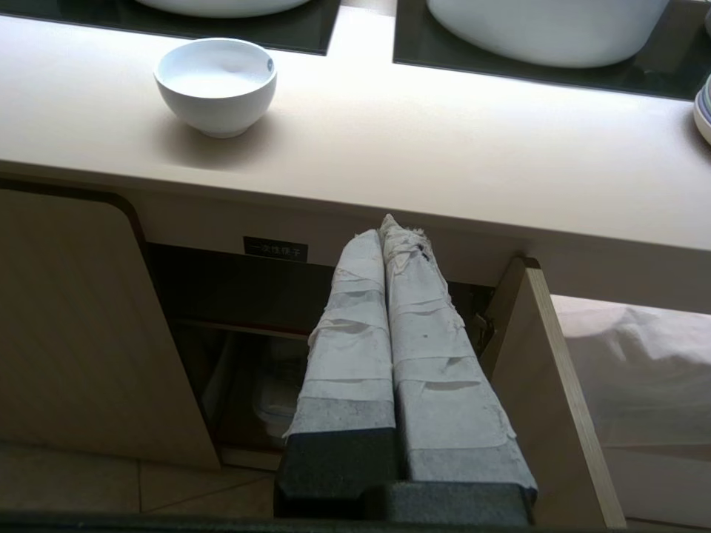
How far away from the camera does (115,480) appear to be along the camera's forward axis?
1116 mm

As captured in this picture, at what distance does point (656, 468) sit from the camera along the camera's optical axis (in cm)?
92.9

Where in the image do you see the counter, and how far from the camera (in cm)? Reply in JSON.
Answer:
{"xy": [386, 149], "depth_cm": 48.4}

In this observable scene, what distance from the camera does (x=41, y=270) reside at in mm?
548

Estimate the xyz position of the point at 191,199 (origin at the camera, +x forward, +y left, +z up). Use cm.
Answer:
(44.5, 15.5, 6.3)

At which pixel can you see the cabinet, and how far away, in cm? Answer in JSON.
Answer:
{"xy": [230, 348], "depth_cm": 107.9}

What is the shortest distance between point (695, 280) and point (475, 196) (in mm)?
230

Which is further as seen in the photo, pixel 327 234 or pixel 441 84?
pixel 441 84

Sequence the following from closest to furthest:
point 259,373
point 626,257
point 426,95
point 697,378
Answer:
point 626,257 → point 426,95 → point 697,378 → point 259,373

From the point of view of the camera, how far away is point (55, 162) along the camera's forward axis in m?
0.42

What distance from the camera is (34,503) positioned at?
1.05 metres

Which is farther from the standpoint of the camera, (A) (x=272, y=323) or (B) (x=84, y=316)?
(A) (x=272, y=323)

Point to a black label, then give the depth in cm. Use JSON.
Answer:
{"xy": [275, 249], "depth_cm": 49.3}

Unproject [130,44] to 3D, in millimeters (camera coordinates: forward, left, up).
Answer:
(570, 274, 271)

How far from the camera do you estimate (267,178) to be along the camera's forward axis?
439mm

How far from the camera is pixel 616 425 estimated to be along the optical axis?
33.76 inches

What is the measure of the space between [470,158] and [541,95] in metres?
0.17

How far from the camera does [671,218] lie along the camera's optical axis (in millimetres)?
453

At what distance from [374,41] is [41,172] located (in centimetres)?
42.5

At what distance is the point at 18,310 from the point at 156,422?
37.7cm

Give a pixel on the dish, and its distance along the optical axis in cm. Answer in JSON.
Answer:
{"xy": [215, 85], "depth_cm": 49.3}
